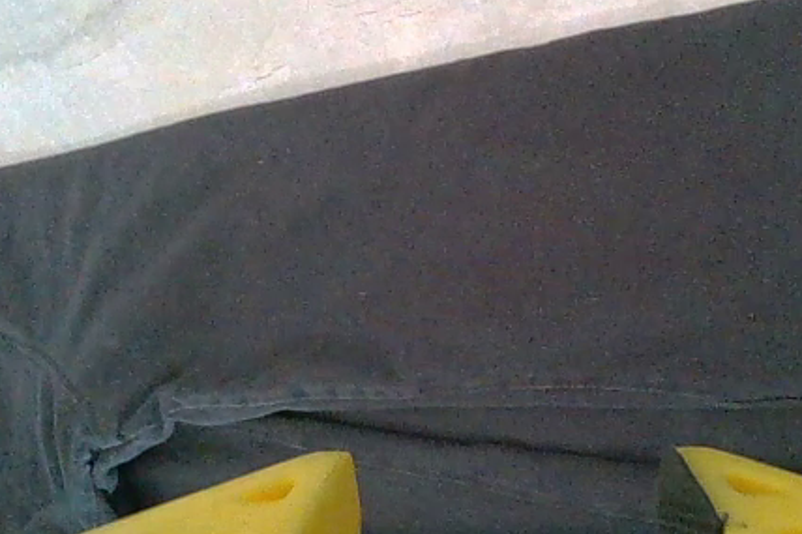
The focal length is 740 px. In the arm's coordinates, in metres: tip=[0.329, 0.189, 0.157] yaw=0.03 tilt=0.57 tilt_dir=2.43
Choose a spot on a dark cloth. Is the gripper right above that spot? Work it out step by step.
Dark cloth: at (789, 227)
Going straight down, the gripper lands at: (707, 286)
Gap right in the image ~ 0.023 m
Gap up in the image ~ 0.018 m
Image right, in the arm's axes = (cos(yaw), sin(yaw)) = (cos(0.03), sin(0.03)) = (1.000, 0.030)
Image up, in the arm's axes = (-sin(yaw), cos(yaw)) = (-0.030, 1.000)
Move = gap right * image right + gap up * image up = 0.023 * (1.000, 0.030) + 0.018 * (-0.030, 1.000) = (0.022, 0.019) m
Goal = tip + move = (0.329, 0.189) + (0.022, 0.019) = (0.351, 0.208) m
Length of the move = sqrt(0.022**2 + 0.019**2) = 0.029 m
Lined up (within 0.02 m)? 0.029 >= 0.02, so no
